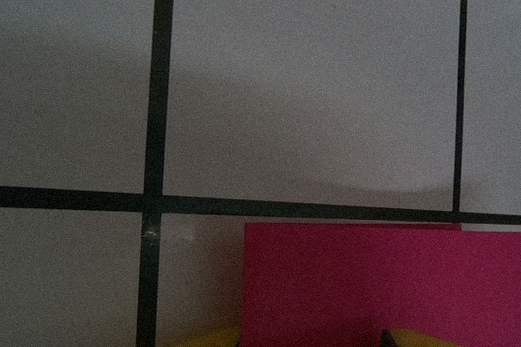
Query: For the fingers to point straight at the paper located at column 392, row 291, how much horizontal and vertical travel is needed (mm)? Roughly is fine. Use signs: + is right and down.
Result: +18, -11
